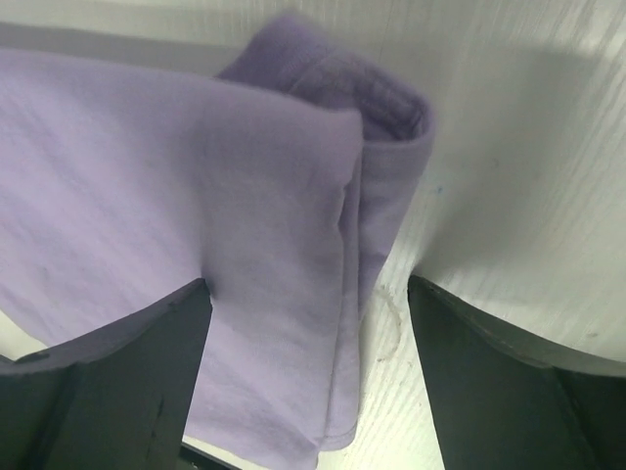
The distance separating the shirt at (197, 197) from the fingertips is 52 millimetres.
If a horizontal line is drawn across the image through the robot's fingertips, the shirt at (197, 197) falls above it.
